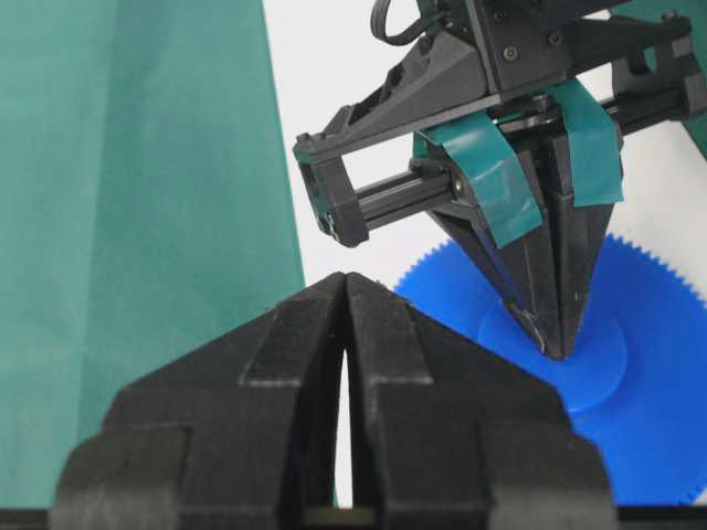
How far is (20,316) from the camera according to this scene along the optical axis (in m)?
0.408

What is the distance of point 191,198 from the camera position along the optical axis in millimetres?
439

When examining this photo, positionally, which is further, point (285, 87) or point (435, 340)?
point (285, 87)

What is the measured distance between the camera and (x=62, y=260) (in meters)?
0.429

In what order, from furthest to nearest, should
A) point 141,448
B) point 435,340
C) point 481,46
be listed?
point 481,46 > point 435,340 > point 141,448

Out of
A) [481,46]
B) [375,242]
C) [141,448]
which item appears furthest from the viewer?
[375,242]

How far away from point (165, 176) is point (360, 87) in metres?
0.135

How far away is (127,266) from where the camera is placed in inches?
16.45

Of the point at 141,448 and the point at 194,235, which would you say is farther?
the point at 194,235

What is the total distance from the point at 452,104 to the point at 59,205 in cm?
33.2

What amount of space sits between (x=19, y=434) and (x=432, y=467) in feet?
1.163

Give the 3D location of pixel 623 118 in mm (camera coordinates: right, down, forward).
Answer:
(89, -51, 233)

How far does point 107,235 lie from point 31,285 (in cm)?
5.2

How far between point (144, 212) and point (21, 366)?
4.49 inches

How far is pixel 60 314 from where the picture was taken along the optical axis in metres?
0.406

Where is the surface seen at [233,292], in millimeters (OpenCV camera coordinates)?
(-64, 9, 396)

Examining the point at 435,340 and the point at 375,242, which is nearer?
the point at 435,340

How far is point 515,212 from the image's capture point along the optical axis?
0.703 feet

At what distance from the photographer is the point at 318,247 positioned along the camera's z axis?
0.388 m

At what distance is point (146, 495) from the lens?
0.200 feet

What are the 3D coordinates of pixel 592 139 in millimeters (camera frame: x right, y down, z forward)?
(70, -39, 207)

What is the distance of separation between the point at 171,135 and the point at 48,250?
0.108 meters

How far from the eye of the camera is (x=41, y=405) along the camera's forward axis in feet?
1.229
